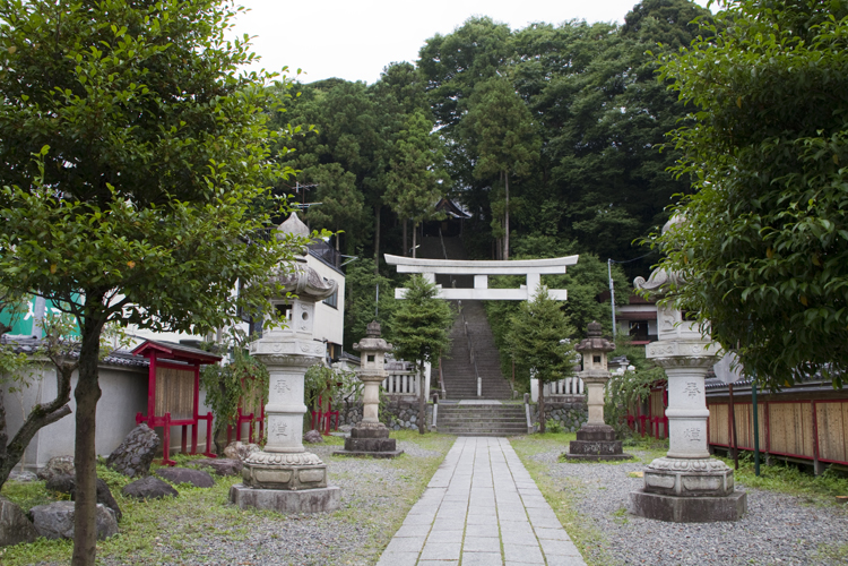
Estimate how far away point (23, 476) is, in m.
7.621
